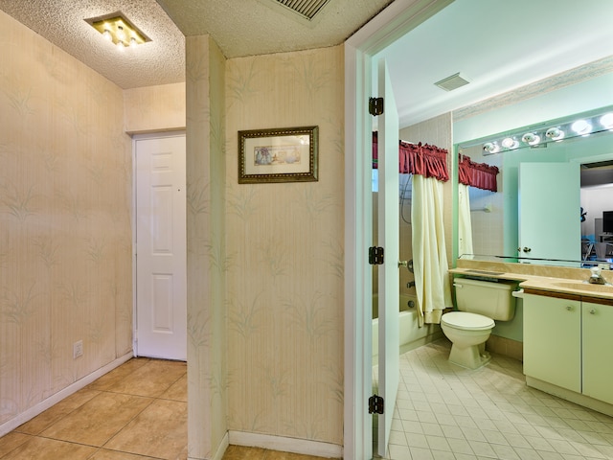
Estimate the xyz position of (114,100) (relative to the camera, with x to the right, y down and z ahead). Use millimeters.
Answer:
(-1722, -1164, 2381)

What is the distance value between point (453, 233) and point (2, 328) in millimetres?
3647

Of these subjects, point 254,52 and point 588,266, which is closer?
point 254,52

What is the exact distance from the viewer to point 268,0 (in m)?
1.11

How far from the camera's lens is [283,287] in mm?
1471

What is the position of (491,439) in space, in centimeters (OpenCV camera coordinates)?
(107, 121, 153)

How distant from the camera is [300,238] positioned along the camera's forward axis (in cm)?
145

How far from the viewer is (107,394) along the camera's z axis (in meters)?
1.98

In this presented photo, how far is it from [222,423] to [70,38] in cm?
265

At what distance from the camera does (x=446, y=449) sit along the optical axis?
146cm

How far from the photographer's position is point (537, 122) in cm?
229

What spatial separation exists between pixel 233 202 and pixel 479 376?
7.89 ft

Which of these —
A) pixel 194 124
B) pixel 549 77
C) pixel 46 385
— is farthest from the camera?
pixel 549 77

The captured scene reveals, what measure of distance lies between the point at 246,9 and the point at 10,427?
2684mm

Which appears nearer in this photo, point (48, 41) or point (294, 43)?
point (294, 43)

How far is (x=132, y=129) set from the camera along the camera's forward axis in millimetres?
2467

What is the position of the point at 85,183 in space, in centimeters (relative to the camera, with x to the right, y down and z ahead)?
(-176, -37, 212)

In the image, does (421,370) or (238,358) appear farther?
(421,370)

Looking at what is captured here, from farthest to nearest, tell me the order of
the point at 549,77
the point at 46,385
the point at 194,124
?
the point at 549,77, the point at 46,385, the point at 194,124

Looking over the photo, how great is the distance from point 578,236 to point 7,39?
13.7 ft

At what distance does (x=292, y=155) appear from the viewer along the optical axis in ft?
4.73

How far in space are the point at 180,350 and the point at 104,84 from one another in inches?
96.2

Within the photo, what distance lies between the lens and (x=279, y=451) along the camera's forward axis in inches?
57.3
